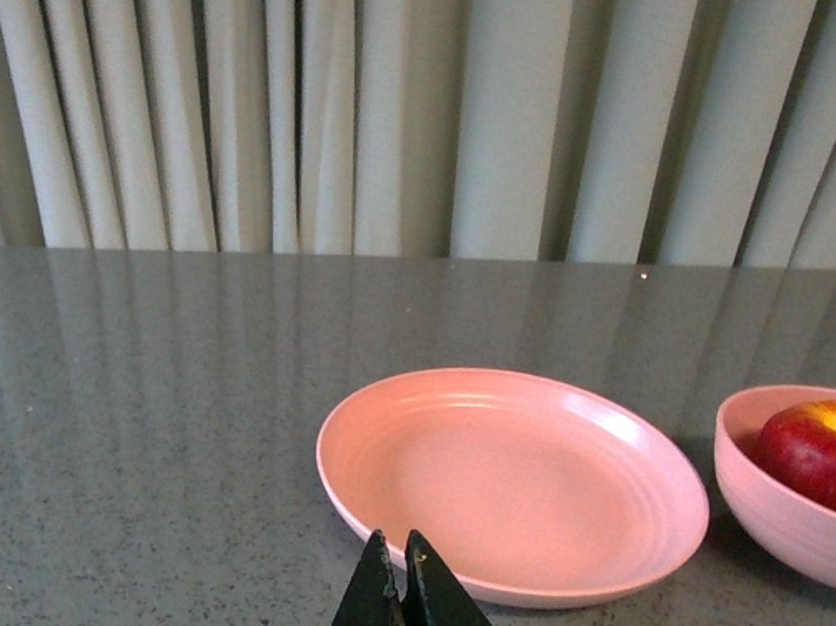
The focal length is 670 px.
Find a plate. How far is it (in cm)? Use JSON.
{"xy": [507, 483], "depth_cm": 36.9}
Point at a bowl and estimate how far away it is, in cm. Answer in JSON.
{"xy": [781, 506], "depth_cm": 28.3}
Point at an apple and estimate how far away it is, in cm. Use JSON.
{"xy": [816, 452], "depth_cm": 30.6}
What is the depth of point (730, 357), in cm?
52.8
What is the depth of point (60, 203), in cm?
70.5
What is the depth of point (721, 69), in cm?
63.8
